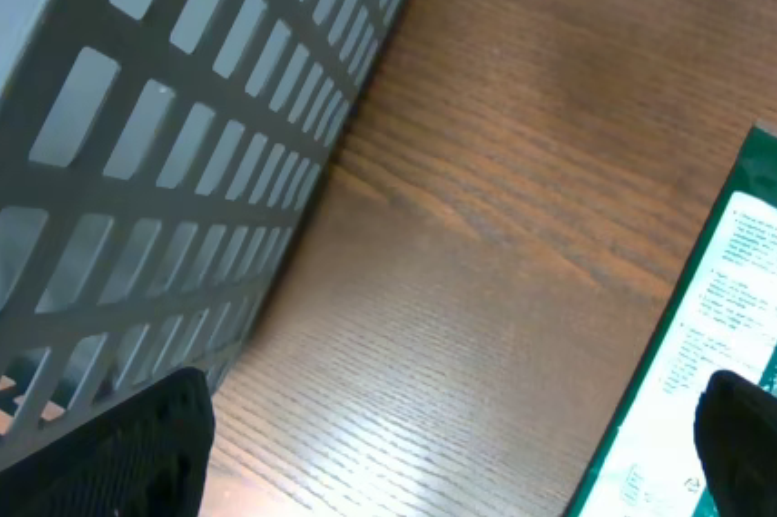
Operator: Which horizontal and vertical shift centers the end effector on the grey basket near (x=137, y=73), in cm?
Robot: left 7.0cm, up 3.8cm
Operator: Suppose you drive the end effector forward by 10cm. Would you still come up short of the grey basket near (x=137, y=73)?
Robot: nope
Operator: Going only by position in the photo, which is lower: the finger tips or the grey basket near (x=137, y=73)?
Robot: the finger tips
